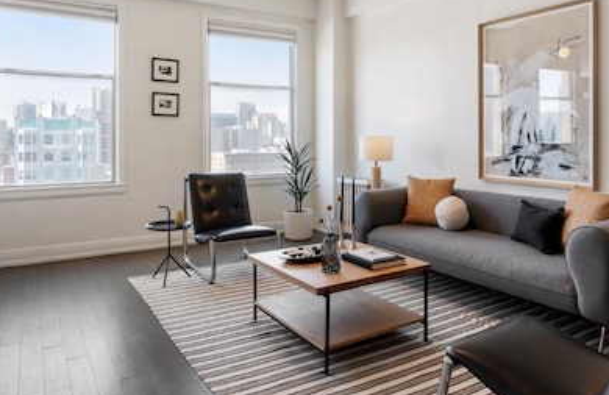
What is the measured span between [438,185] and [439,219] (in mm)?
391

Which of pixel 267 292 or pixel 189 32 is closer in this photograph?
pixel 267 292

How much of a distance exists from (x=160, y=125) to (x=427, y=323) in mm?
3603

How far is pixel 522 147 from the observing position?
381 centimetres

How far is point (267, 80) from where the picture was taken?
5821mm

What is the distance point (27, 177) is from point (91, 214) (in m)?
0.68

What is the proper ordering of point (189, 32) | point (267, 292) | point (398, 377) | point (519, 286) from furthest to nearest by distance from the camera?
point (189, 32), point (267, 292), point (519, 286), point (398, 377)

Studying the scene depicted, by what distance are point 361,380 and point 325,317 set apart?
1.22 ft

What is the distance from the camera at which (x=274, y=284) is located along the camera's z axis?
12.6ft

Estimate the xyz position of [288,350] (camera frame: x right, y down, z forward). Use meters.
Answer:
(-0.09, 0.84, 2.71)

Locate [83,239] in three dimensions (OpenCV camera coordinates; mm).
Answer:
(-2209, 412, 4839)

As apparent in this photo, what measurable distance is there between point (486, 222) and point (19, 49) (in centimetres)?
453

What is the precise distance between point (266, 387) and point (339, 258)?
0.81m

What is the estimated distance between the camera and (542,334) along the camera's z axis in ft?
6.17

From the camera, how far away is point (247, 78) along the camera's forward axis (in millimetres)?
5688

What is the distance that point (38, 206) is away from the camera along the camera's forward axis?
15.2 feet

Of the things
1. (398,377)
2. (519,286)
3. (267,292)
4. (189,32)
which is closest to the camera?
(398,377)

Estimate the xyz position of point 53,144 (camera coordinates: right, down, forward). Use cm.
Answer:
(-247, -53, 471)

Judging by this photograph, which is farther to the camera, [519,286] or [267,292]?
[267,292]

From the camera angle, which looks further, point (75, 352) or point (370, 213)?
point (370, 213)

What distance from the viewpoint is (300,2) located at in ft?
18.8

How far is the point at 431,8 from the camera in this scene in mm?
4526

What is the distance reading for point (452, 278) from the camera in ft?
12.9
